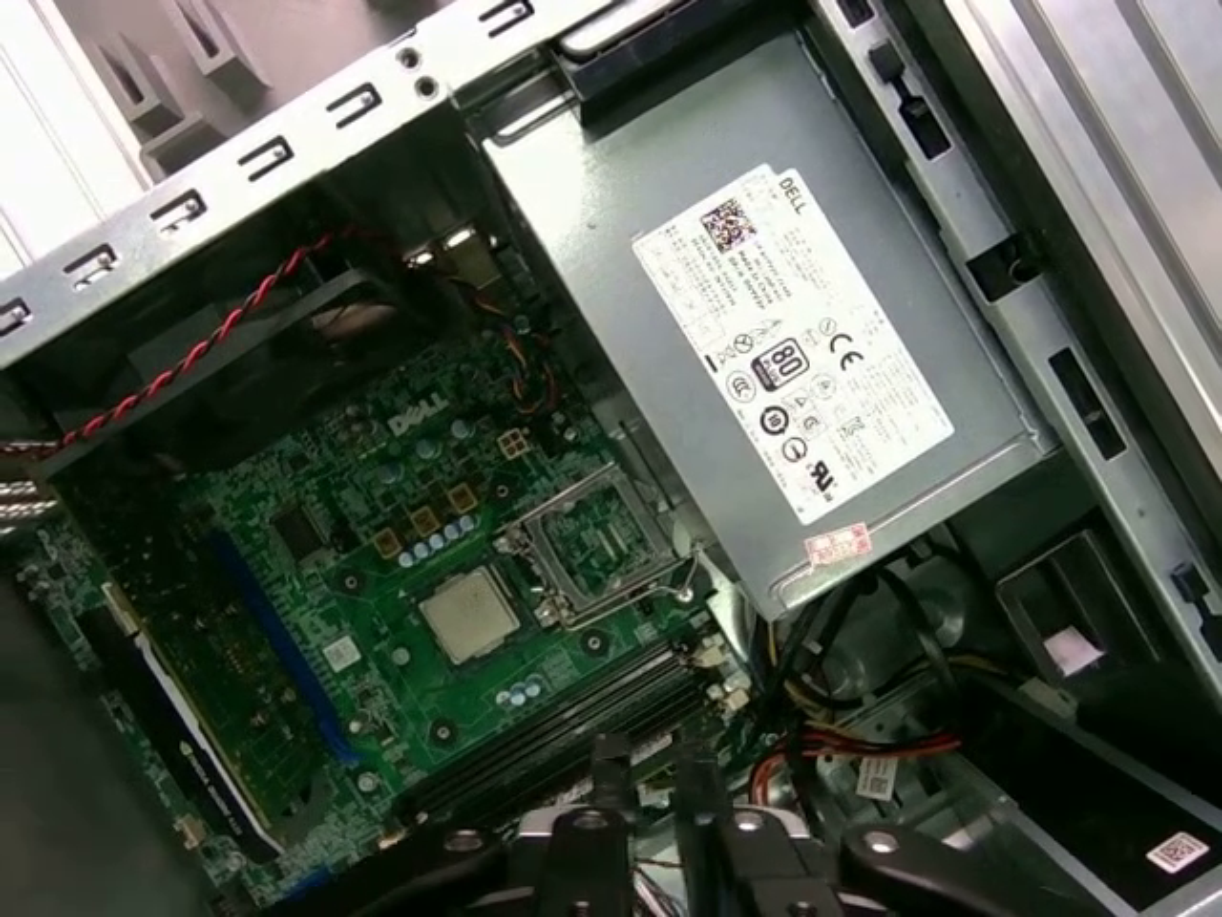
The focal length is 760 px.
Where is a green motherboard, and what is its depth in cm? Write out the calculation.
Position in the image: (455, 554)
Edge pixels: (118, 725), (596, 422)
Size in pixels = √((596 - 118)² + (725 - 422)²) = 566 px
Real size ≈ 24.2 cm
Distance from the camera = focal length · real size / size in pixels = 760 · 24.2 / 566 = 32.5 cm
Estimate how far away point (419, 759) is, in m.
0.321
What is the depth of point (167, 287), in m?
0.169
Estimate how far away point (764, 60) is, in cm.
17.5
